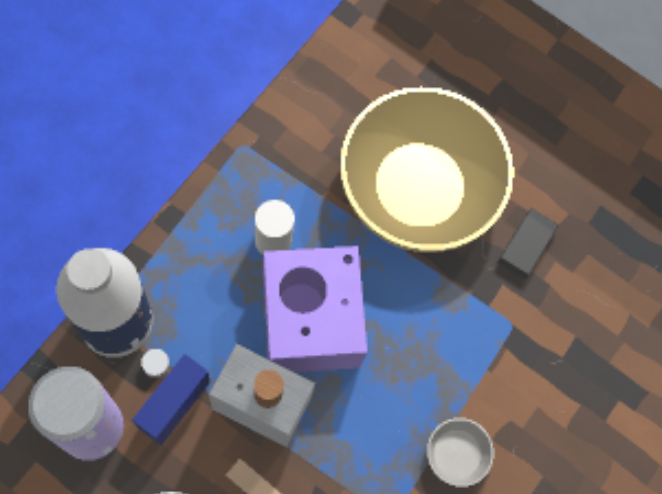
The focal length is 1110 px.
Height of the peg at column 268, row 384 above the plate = 4.3 cm
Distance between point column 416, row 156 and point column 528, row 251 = 13.4 cm
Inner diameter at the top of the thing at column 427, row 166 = 14.4 cm
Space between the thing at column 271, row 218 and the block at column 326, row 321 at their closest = 1.3 cm
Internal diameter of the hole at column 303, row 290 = 3.9 cm
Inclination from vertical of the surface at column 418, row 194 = 90 deg
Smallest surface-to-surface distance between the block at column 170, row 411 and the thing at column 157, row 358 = 1.0 cm
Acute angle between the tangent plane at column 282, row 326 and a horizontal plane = 0 deg
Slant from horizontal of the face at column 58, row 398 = 0 deg
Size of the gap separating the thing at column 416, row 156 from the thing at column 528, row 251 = 3.2 cm
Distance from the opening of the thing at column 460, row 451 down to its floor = 1.5 cm
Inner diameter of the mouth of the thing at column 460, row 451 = 5.2 cm
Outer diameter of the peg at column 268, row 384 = 2.2 cm
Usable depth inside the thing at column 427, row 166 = 4.7 cm
